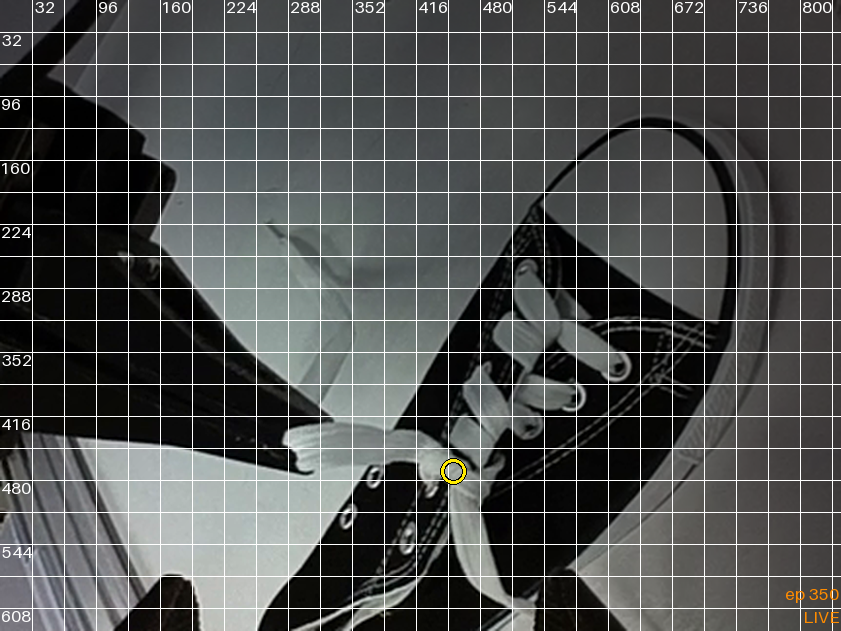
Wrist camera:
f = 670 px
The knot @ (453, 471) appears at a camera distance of 16.8 cm.
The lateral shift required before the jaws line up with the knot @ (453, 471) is 2.0 cm right.
